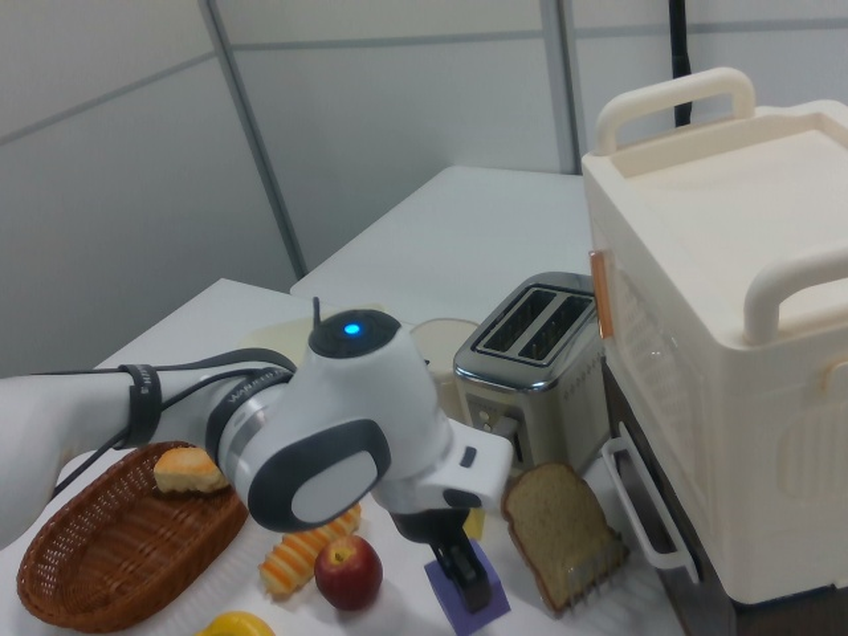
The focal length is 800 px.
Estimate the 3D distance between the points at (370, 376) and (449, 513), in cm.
18.5
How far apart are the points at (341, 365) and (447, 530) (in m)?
0.218
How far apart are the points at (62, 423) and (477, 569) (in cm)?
37.7
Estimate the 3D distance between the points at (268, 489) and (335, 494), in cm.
5.1
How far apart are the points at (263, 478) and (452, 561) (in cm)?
23.4
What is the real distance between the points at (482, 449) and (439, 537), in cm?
9.8
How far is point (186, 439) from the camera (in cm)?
66.5
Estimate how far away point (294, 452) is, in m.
0.579
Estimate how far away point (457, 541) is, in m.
0.727
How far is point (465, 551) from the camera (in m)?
0.732
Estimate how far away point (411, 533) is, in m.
0.716
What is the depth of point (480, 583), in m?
0.725
